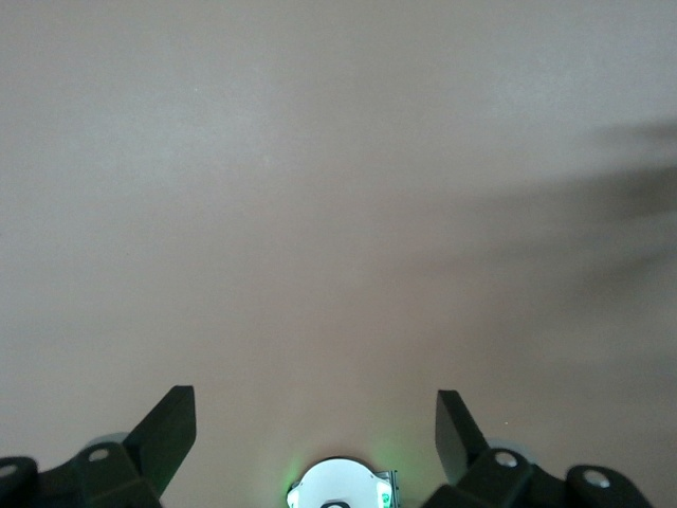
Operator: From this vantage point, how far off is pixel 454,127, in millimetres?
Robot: about 594 mm
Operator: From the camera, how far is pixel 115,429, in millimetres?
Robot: about 708 mm
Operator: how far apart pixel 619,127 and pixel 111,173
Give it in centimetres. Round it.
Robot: about 75 cm
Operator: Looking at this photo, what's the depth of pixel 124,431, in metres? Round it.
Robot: about 0.71 m
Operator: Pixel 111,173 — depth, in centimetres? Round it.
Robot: about 61 cm
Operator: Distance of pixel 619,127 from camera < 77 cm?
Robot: yep
